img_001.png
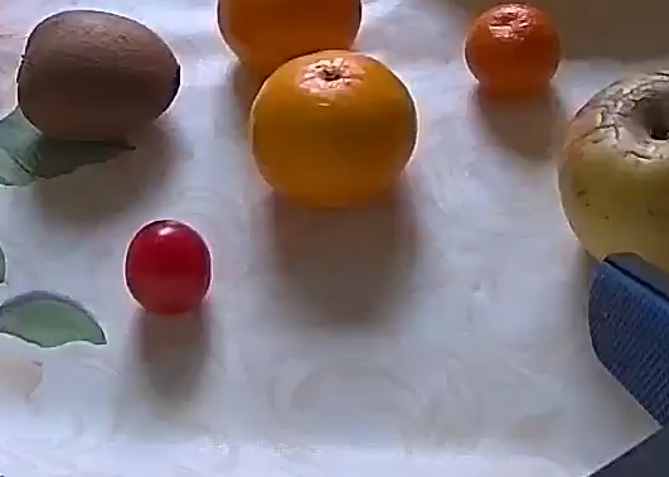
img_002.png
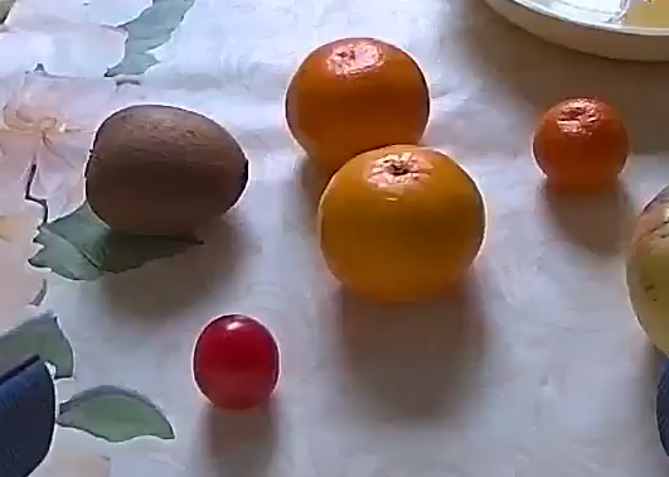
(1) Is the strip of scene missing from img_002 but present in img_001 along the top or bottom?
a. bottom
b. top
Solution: a. bottom
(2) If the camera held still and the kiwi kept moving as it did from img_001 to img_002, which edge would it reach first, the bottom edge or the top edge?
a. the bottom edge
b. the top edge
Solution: a. the bottom edge
